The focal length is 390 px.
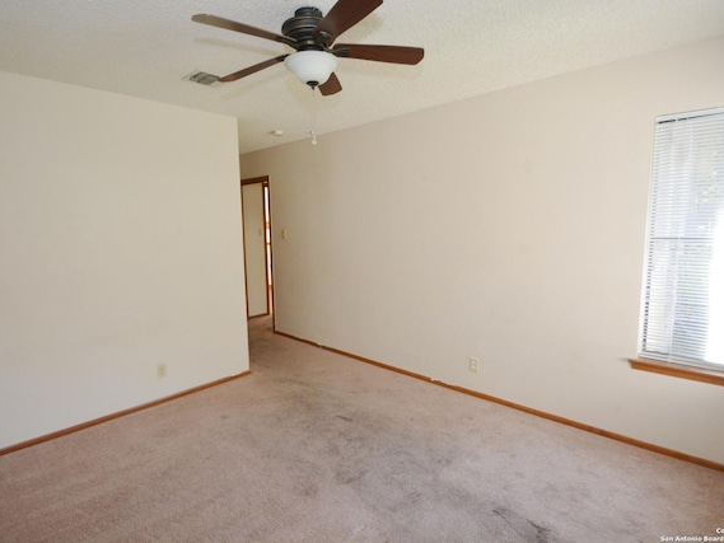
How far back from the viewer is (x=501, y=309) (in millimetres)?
3051

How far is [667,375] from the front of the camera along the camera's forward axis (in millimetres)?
2373

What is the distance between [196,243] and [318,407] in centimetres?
175

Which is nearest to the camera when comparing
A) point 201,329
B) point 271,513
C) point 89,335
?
point 271,513

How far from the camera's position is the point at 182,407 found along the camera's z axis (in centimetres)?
316

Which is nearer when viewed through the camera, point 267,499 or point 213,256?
point 267,499

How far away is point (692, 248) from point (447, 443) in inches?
74.7

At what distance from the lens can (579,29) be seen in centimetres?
201

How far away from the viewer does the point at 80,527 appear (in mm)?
1925

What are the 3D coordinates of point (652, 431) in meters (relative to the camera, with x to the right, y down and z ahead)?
(1.82, 1.01, 2.45)

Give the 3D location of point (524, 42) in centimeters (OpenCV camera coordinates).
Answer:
(89, -125, 214)

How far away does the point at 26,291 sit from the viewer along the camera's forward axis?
2.57m

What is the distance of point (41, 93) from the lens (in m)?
2.56

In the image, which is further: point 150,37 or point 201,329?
point 201,329

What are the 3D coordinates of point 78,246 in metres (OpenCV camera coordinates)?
(-2.01, -0.18, 2.77)

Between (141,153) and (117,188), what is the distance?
34cm

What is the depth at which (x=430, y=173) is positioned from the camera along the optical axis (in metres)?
3.36

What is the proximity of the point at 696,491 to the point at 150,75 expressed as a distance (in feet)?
13.2

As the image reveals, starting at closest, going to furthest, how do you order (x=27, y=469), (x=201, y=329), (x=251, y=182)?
(x=27, y=469) < (x=201, y=329) < (x=251, y=182)

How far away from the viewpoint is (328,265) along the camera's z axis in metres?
4.37

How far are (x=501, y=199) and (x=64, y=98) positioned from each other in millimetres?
3152

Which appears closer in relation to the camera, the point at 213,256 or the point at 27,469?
the point at 27,469

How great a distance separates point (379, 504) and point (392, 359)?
6.15 ft
